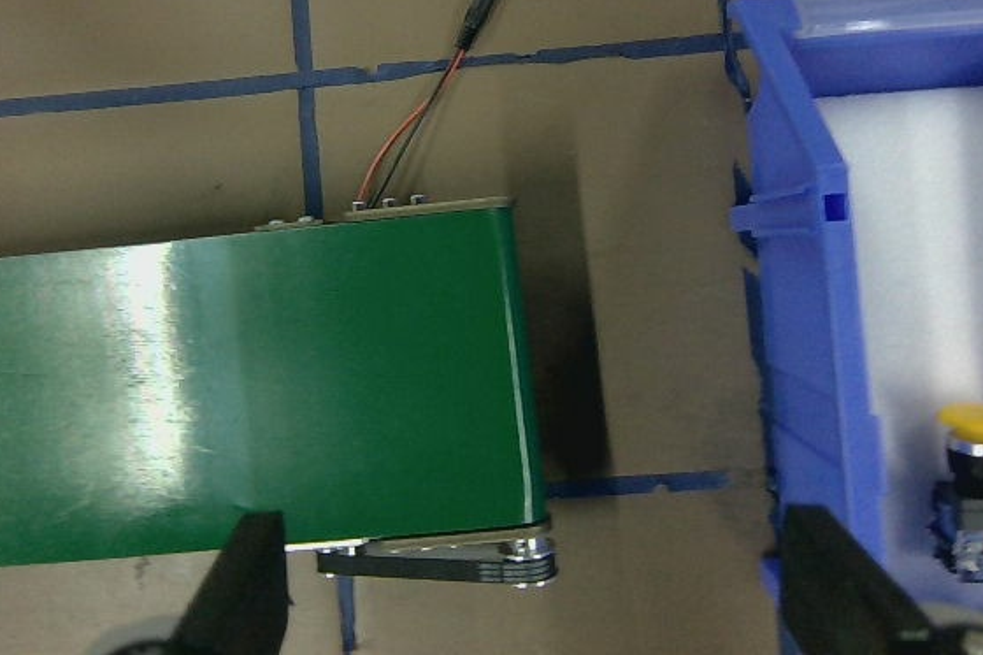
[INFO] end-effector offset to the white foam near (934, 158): right: 22.0 cm, up: 6.7 cm, forward: 25.8 cm
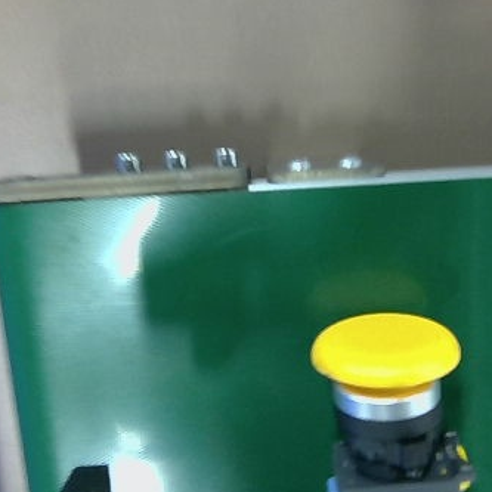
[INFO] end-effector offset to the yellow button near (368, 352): right: 1.4 cm, up: 2.1 cm, forward: 3.4 cm
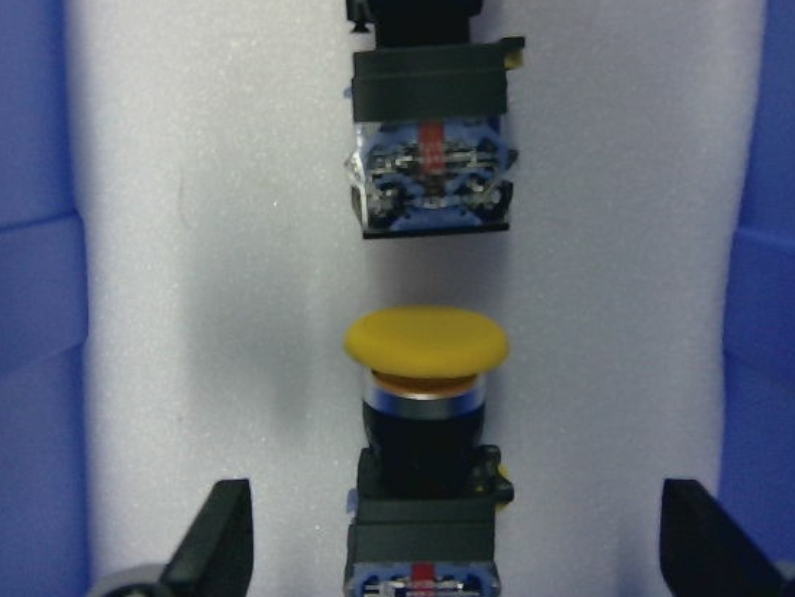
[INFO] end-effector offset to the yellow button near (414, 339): left: 1.1 cm, up: 3.8 cm, back: 0.2 cm
